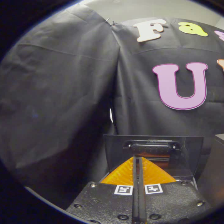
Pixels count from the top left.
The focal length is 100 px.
<question>depth check: the point at (69, 161) vs the point at (145, 111), which is farther
Return JSON.</question>
<answer>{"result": "point at (145, 111)"}</answer>
<question>Tell me how far into the scene the black cloth wall @ (55, 93) sits, measured from the camera. In inches, please. Return JSON.</question>
<answer>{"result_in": 11.9}</answer>
<question>How distant is the point at (145, 111) from the black cloth wall @ (55, 93)? In inches, please. Return JSON.</question>
<answer>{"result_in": 18.6}</answer>
<question>which is nearer, the point at (136, 115) or the black handle @ (152, 145)
Return JSON.</question>
<answer>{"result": "black handle @ (152, 145)"}</answer>
